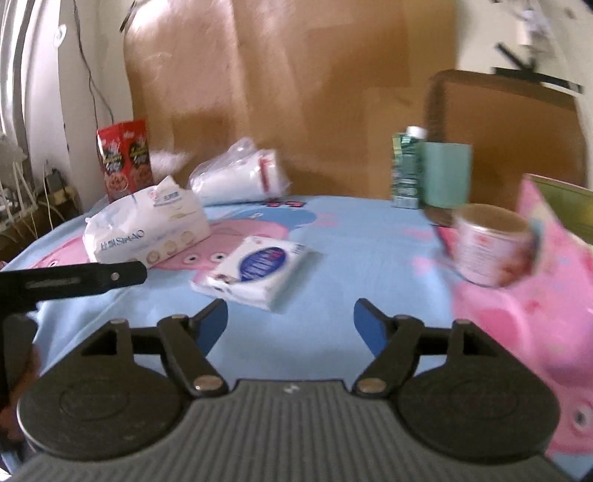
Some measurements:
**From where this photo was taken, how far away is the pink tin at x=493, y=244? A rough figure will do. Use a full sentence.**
The camera is separated from the pink tin at x=493, y=244 by 19cm.

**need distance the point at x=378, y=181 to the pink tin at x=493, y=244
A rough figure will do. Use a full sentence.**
As the crow flies, the point at x=378, y=181 to the pink tin at x=493, y=244 is 31cm.

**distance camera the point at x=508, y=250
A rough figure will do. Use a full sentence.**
The image puts the point at x=508, y=250 at a depth of 18cm.

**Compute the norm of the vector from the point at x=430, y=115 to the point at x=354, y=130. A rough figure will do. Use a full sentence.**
The vector from the point at x=430, y=115 to the point at x=354, y=130 has a length of 14cm.

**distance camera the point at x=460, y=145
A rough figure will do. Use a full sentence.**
Relative to the camera, the point at x=460, y=145 sits at a depth of 34cm.

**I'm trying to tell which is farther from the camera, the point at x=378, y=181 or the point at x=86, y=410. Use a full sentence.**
Of the point at x=378, y=181 and the point at x=86, y=410, the one sitting further away is the point at x=378, y=181.

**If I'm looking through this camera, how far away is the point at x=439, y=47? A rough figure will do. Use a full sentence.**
Looking through the camera, the point at x=439, y=47 is about 33cm away.

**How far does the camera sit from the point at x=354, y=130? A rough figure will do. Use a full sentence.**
Seen from the camera, the point at x=354, y=130 lies at a depth of 46cm.

